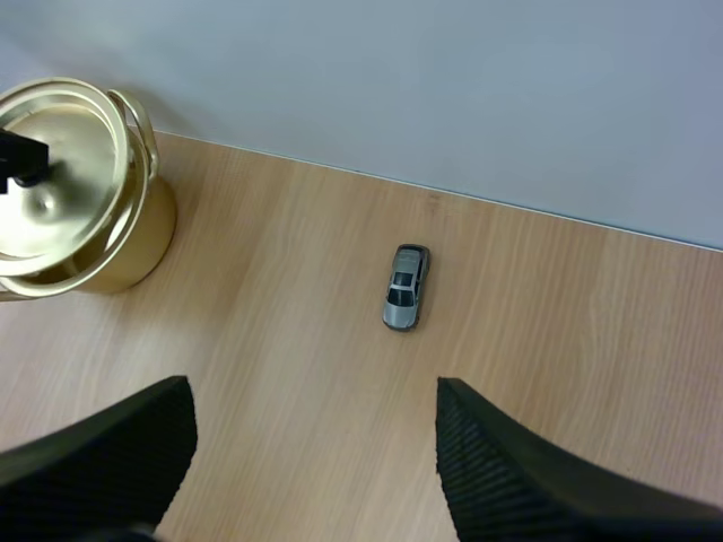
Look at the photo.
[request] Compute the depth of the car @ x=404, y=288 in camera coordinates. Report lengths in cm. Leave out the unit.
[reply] 32
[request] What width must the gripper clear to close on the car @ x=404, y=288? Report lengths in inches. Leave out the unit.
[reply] 1
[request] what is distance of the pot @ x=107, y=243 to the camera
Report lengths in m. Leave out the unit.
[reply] 0.34
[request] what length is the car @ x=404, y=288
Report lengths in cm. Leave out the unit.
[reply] 6
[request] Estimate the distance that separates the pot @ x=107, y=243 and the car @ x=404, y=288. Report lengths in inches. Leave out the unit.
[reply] 9
